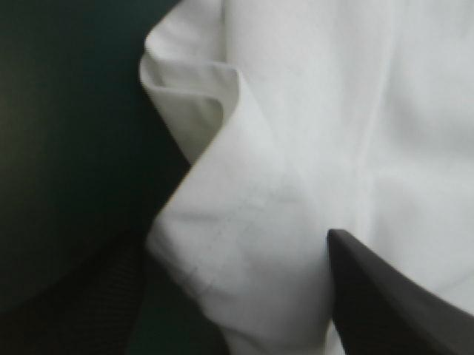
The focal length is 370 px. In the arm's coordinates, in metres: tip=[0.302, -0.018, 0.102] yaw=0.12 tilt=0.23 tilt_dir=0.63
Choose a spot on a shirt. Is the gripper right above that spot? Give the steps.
Shirt: pixel (244, 221)
Going straight down, the gripper lands at: (238, 255)
Offset right in the image ~ -0.002 m
Offset up in the image ~ 0.019 m
Image right, in the arm's axes = (cos(yaw), sin(yaw)) = (cos(0.12), sin(0.12)) = (0.993, 0.120)
Image up, in the arm's axes = (-sin(yaw), cos(yaw)) = (-0.120, 0.993)
Move = offset right * image right + offset up * image up = -0.002 * (0.993, 0.120) + 0.019 * (-0.120, 0.993) = (-0.004, 0.019) m
New position = tip + move = (0.302, -0.018) + (-0.004, 0.019) = (0.298, 0.001) m
Distance to move = sqrt((-0.004)**2 + 0.019**2) = 0.019 m
Lined up (within 0.02 m)? 0.019 < 0.02, so yes
